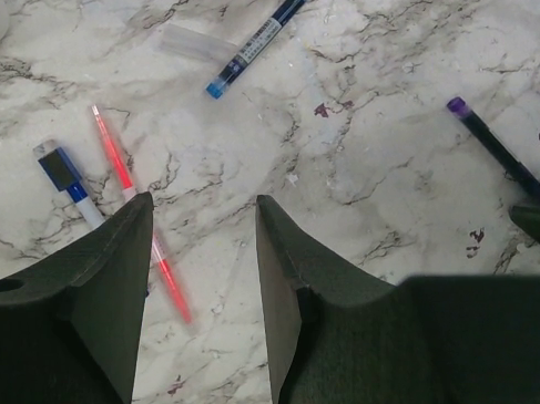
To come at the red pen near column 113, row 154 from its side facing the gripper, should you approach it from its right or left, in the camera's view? right
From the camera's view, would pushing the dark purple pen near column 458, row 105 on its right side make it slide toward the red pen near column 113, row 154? yes
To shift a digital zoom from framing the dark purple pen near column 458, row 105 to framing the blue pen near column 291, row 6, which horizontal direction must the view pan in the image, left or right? left
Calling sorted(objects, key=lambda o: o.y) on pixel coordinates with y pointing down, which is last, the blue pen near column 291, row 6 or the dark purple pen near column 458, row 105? the dark purple pen
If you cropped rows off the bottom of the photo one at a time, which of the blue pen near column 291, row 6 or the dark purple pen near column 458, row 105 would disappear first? the dark purple pen
